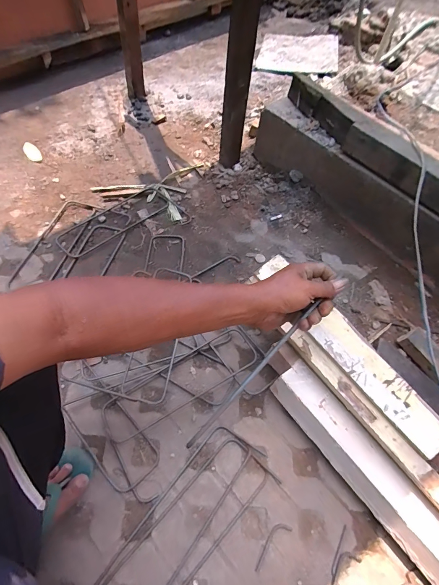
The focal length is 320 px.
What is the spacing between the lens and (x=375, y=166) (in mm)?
849

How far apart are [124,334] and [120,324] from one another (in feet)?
0.040

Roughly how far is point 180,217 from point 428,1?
1707mm

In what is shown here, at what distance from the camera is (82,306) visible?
0.332m

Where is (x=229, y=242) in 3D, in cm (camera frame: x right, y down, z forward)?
(2.9, -14.7, 95.3)

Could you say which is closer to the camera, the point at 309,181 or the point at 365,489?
the point at 365,489

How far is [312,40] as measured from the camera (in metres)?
1.566

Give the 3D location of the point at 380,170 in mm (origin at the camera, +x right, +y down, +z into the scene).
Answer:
(419, -320, 844)

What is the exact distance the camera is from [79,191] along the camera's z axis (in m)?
1.035

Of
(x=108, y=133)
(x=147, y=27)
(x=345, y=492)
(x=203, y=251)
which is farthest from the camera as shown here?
(x=147, y=27)

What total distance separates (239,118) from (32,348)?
0.943 meters

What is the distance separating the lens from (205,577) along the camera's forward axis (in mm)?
552

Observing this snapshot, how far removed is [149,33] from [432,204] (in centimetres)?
151.2

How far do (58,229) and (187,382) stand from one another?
0.607 metres

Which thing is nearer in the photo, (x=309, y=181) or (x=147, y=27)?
(x=309, y=181)

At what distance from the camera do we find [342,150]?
891 mm

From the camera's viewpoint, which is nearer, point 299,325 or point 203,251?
point 299,325

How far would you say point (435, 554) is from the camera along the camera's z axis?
0.513m

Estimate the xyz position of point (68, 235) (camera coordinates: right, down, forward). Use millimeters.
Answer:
(-438, -165, 937)

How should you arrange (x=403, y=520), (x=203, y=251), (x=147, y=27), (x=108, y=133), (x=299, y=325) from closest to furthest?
(x=299, y=325) → (x=403, y=520) → (x=203, y=251) → (x=108, y=133) → (x=147, y=27)

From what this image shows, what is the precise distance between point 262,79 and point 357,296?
1.089 metres

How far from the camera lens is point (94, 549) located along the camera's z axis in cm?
56.1

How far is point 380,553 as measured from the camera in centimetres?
58.1
